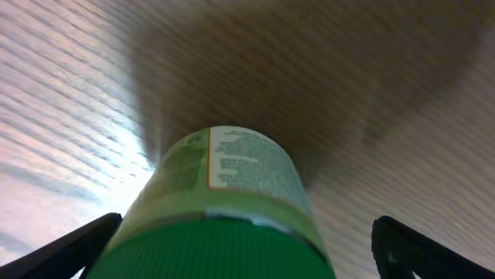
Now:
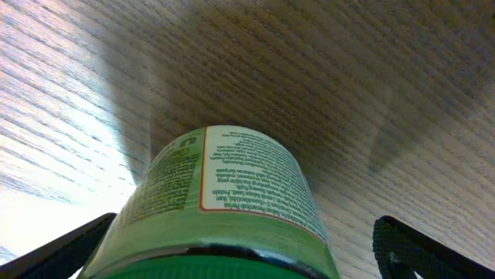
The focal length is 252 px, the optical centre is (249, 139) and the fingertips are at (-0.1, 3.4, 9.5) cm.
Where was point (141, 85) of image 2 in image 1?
[153, 91]
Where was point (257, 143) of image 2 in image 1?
[255, 140]
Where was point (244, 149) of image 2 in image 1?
[243, 144]
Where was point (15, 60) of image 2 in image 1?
[46, 70]
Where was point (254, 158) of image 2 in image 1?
[252, 151]
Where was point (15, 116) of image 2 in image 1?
[41, 119]
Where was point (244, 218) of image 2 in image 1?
[244, 194]
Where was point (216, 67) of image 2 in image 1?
[218, 75]
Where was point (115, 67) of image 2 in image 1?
[131, 76]
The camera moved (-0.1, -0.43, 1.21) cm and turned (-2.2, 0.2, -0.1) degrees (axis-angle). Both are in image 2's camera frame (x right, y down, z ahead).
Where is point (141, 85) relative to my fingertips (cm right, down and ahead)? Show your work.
Match in image 1: (153, 91)
Lens distortion: small
Without the rotation = (153, 91) rotated by (2.2, -0.2, 0.1) degrees = (151, 81)
Parallax in x = 151 - 141 = 10 px
Pixels from centre = 151 - 249 = -98 px
Depth = (focal length * move right - pixels from centre * move ahead) / parallax = (252 * (-0.1) - (-98) * 1.21) / 10 = (-25.2 - (-118.58)) / 10 = 93.38 / 10 = 9.3 cm
Right of the camera = (x - centre x) * depth / focal length = (141 - 249) * 9.3 / 252 = -4.0 cm
Down from the camera = (y - centre y) * depth / focal length = (85 - 139) * 9.3 / 252 = -2.0 cm
From the fingertips = (right, down, depth) - fingertips = (-4.0, -2.0, 9.3) - (-0.1, 3.4, 9.5) = (-3.9, -5.4, -0.2) cm
Would the fingertips close on that exact spot? no
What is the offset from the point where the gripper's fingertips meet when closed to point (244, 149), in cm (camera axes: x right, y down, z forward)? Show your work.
Match in image 1: (243, 144)
Lens distortion: small, but the shift is too small to rely on once the turn is undone
Depth by eye ~ 8.1 cm
Right of the camera = (x - centre x) * depth / focal length = (244 - 249) * 8.1 / 252 = -0.2 cm
Down from the camera = (y - centre y) * depth / focal length = (149 - 139) * 8.1 / 252 = 0.3 cm
From the fingertips = (right, down, depth) - fingertips = (-0.2, 0.3, 8.1) - (-0.1, 3.4, 9.5) = (-0.1, -3.1, -1.4) cm
Would the fingertips close on that exact spot? no
